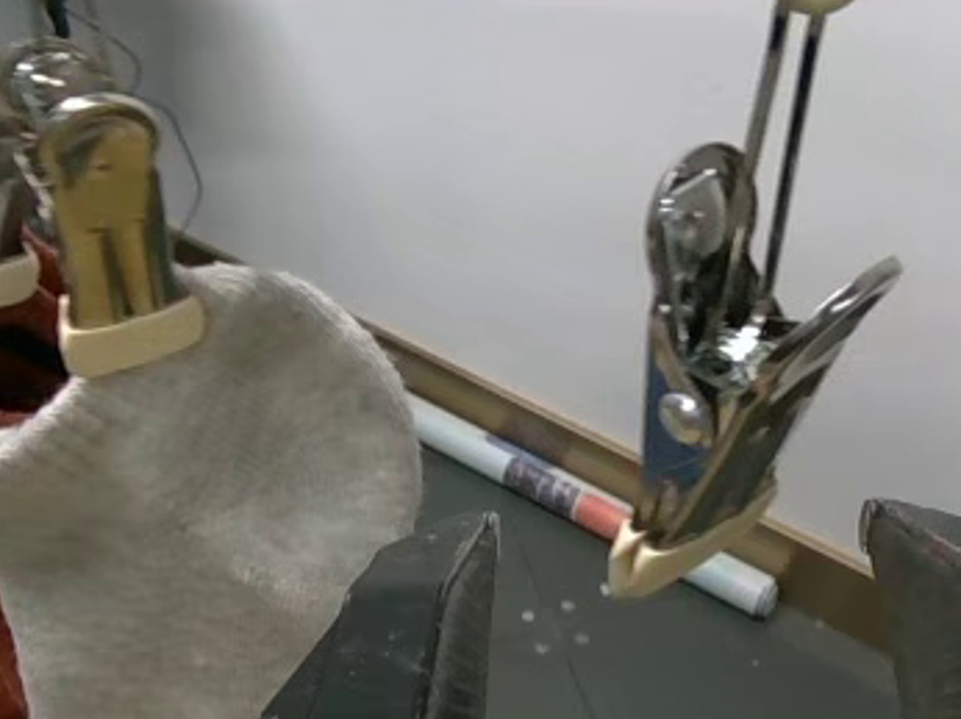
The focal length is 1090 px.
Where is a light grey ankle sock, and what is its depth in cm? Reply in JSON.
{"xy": [179, 520], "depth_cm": 21.3}
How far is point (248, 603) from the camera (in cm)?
22.6
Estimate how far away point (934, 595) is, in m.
0.09
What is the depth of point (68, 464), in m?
0.20
